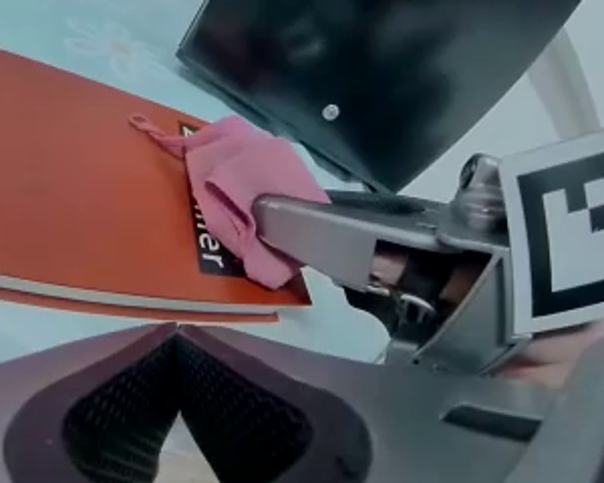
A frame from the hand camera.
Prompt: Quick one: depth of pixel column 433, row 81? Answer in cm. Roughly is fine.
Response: 38 centimeters.

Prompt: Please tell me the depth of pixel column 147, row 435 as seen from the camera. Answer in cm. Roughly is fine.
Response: 8 centimeters.

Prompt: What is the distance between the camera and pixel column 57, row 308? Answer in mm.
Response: 117 millimeters.

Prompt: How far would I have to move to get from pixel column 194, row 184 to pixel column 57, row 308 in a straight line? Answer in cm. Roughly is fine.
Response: 11 centimeters.

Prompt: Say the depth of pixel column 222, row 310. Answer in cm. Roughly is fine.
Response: 17 centimeters.

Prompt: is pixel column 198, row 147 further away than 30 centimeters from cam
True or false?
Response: False.

